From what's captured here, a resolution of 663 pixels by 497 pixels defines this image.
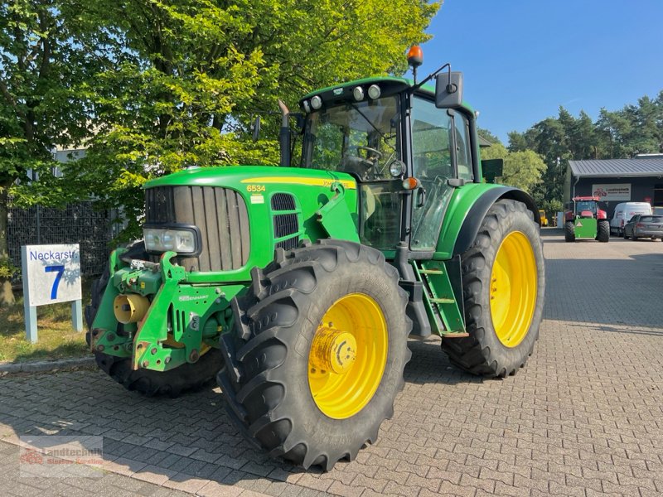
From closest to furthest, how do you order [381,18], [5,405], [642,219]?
[5,405] < [381,18] < [642,219]

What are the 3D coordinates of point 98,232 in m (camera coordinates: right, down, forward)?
(-5.88, -0.41, 12.16)

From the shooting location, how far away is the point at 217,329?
11.0ft

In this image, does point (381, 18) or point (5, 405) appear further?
point (381, 18)

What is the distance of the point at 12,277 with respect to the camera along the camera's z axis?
9.62 m

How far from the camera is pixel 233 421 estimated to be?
2791mm

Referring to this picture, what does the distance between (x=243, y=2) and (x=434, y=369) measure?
5.73 m

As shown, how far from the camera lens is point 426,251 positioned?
174 inches

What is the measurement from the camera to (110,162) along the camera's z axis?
673 cm

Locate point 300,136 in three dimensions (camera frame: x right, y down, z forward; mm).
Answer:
(-321, -1161, 4988)

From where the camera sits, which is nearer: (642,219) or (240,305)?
(240,305)

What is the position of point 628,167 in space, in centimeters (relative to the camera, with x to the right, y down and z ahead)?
(2207, -600, 3584)

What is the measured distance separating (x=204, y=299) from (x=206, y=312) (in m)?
0.09

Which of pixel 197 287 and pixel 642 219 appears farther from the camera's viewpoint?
pixel 642 219

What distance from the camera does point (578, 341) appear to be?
6.02 m

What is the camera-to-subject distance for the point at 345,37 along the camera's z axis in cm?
818

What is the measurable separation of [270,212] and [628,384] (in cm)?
364

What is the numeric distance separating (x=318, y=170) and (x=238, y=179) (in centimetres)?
105

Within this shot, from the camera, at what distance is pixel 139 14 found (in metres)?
7.01

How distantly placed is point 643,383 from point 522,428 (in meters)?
1.76

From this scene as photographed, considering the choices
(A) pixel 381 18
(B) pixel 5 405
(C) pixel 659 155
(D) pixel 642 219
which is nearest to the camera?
(B) pixel 5 405

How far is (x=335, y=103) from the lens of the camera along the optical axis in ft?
15.0

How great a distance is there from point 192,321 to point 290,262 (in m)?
0.79
